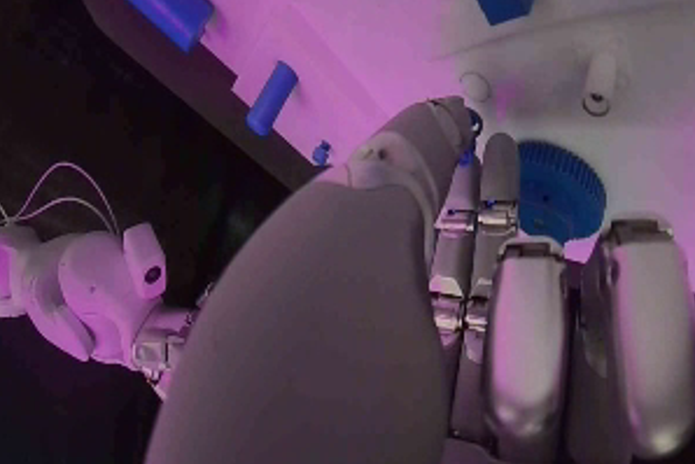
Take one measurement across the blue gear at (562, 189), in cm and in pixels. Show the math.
Actual size: about 4.0 cm
Opposite edges: (561, 149), (564, 244)
Apparent size = sqrt((564 - 561)^2 + (244 - 149)^2) = 95 px
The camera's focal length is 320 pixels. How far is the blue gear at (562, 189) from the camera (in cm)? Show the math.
Depth = focal length * actual size / apparent size = 320 * 4.0 / 95 = 13.5 cm
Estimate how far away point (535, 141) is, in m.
0.134
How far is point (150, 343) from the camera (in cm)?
22.5
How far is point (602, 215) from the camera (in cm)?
13.1
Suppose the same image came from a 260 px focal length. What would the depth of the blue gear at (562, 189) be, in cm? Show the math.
Depth = focal length * actual size / apparent size = 260 * 4.0 / 95 = 10.9 cm
